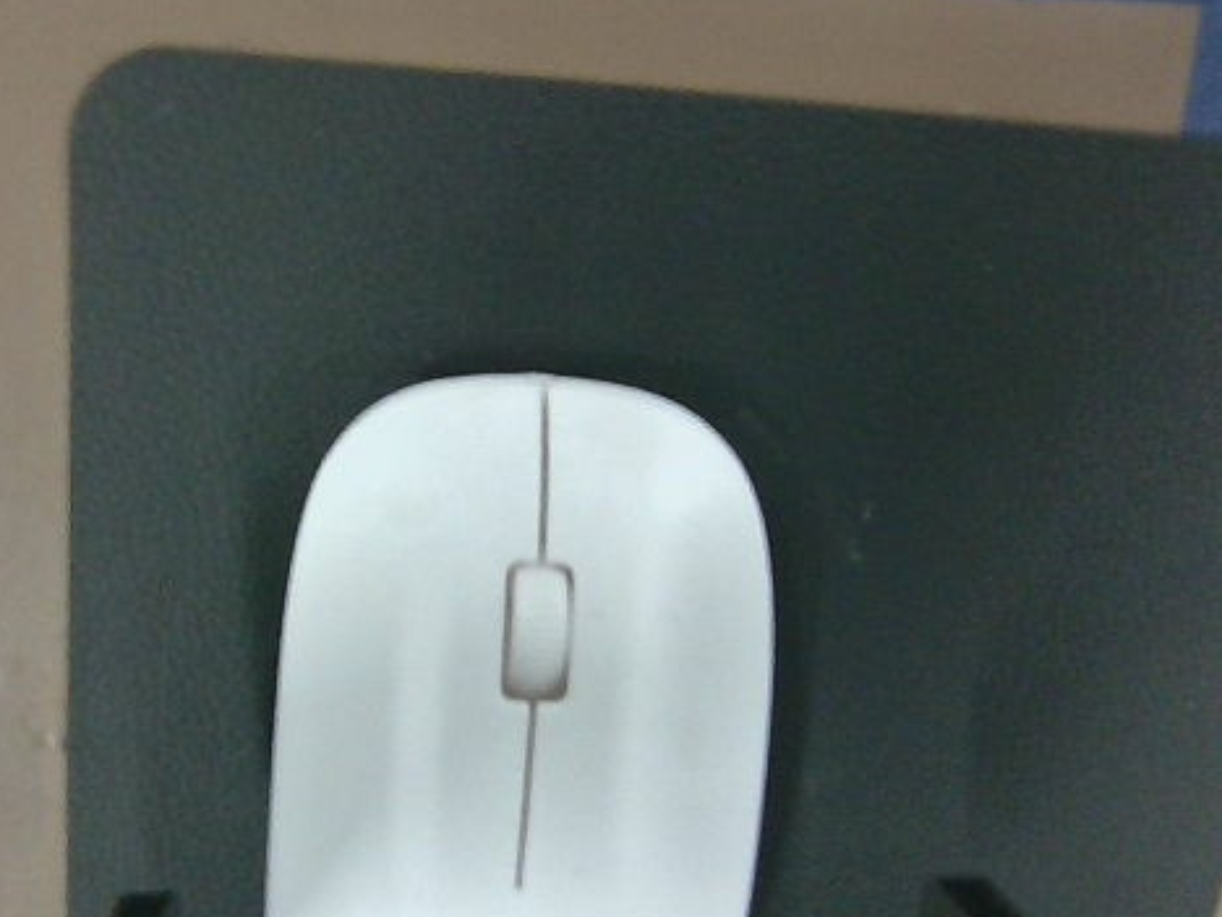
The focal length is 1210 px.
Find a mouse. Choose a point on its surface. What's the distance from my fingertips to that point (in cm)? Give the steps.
Where the fingertips would meet: pixel (543, 913), depth: about 16.0 cm
Mouse: pixel (528, 683), depth: about 14.0 cm
Forward = object depth - fingertip depth = 14.0 - 16.0 = -2.0 cm
Right of the fingertips: about -0.3 cm
Down from the fingertips: about -3.4 cm
Distance = sqrt(forward^2 + right^2 + down^2) = sqrt((-2.0)^2 + (-0.3)^2 + (-3.4)^2) = 4.0 cm
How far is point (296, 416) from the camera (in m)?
0.15
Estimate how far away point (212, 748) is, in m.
0.16
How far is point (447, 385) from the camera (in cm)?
14.0
